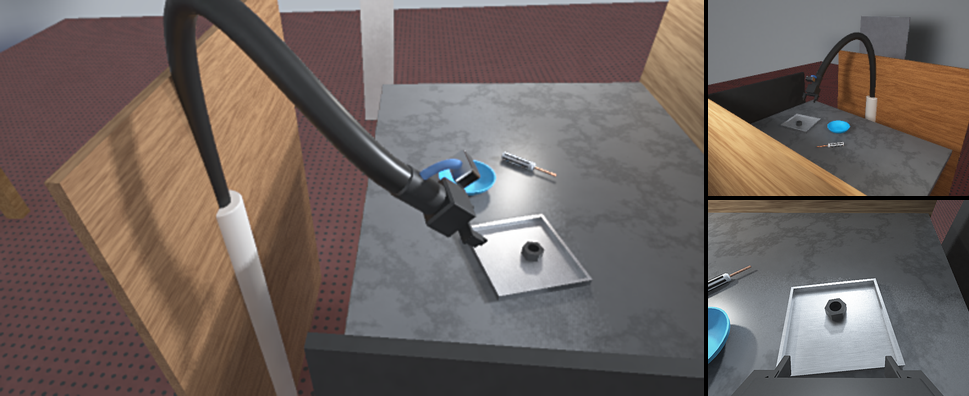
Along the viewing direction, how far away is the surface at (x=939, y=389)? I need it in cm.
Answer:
17.4
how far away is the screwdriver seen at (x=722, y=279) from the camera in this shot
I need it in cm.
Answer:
31.7
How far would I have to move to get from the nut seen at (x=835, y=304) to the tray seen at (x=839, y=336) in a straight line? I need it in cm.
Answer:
5.7
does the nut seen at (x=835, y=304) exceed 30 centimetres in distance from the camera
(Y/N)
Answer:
N.
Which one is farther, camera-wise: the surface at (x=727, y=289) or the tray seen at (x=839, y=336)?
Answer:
surface at (x=727, y=289)
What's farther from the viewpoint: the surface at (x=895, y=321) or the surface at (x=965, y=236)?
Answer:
surface at (x=965, y=236)
